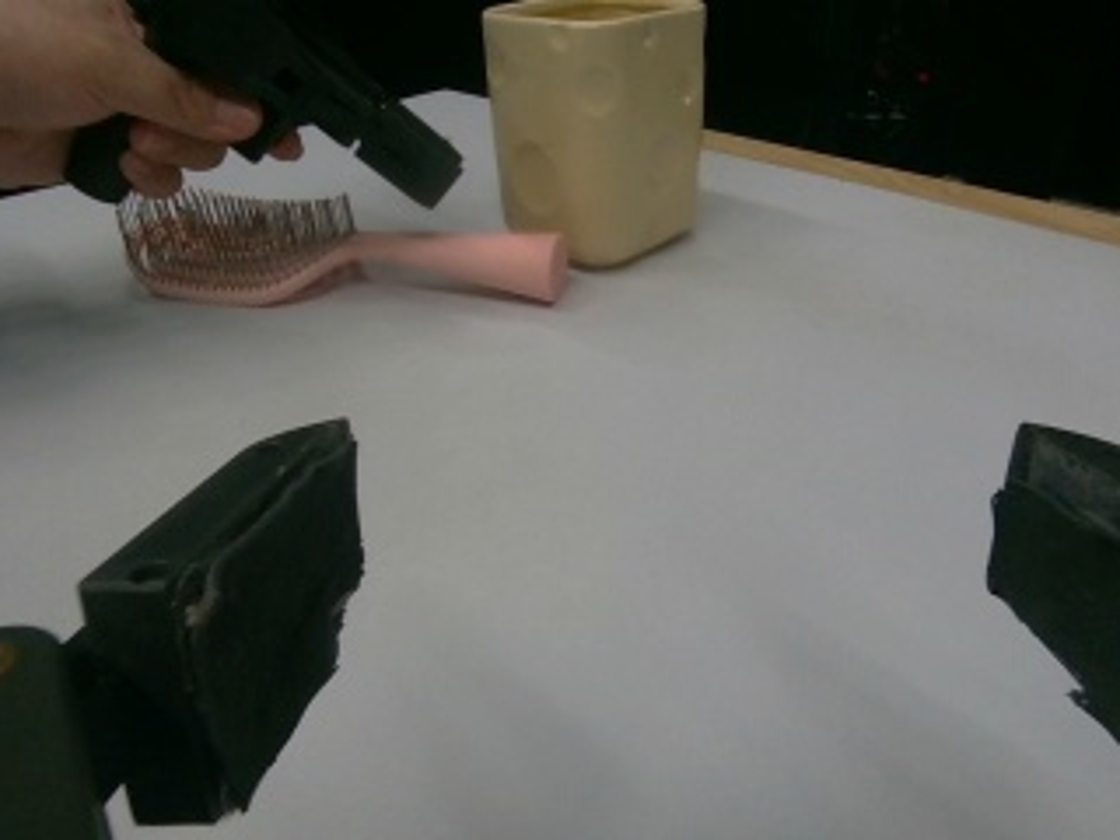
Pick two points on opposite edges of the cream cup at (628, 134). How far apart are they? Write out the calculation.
Real size ~ 9.7 cm
Opposite edges: (495, 134), (701, 134)
Size in the image = 701 - 495 = 206 px
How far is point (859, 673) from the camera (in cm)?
18.3
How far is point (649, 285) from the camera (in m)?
0.356
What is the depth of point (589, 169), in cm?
33.2
